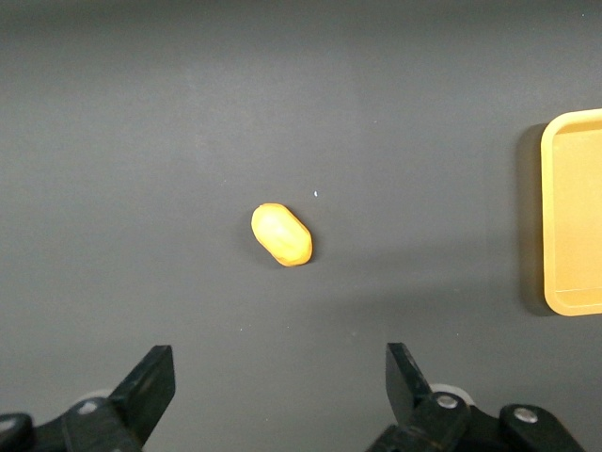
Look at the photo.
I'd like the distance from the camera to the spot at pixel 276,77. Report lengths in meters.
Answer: Along the camera's viewing axis, the spot at pixel 276,77 is 0.470 meters out.
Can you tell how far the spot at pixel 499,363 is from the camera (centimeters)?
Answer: The z-distance from the camera to the spot at pixel 499,363 is 51.9 centimeters.
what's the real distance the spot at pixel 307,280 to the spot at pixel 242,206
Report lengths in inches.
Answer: In the real scene, the spot at pixel 307,280 and the spot at pixel 242,206 are separated by 5.3 inches, point to point.
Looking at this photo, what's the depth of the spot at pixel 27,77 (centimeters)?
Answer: In camera coordinates, the spot at pixel 27,77 has a depth of 47.5 centimeters.
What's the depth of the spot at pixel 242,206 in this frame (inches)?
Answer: The camera is separated from the spot at pixel 242,206 by 19.5 inches.
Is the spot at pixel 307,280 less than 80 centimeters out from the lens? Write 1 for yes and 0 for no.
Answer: 1
